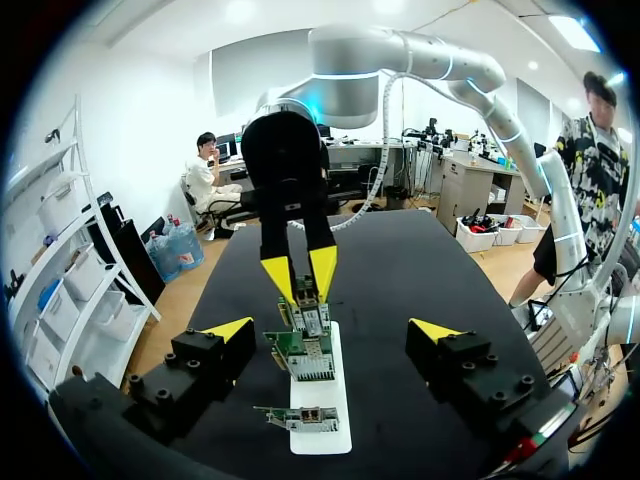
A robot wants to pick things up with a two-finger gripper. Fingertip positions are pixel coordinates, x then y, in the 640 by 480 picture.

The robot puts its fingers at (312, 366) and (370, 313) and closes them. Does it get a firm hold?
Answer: No

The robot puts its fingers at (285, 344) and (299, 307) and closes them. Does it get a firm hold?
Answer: Yes

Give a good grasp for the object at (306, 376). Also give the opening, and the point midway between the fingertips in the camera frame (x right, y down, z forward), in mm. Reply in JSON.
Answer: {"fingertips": [[295, 304], [343, 344]], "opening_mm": 68, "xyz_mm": [-11, 75, 192]}

